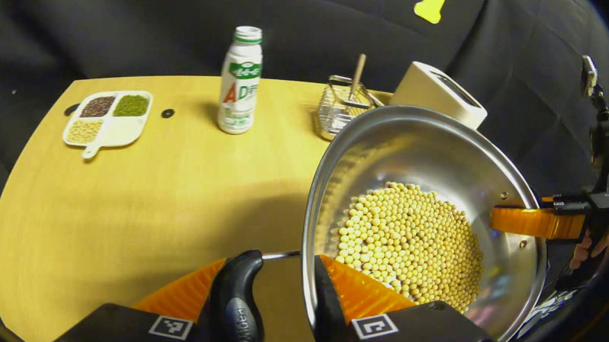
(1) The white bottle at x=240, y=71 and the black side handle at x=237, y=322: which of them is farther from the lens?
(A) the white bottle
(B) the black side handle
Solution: (A) the white bottle
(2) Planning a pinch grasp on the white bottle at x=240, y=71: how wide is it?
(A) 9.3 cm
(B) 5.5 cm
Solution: (B) 5.5 cm
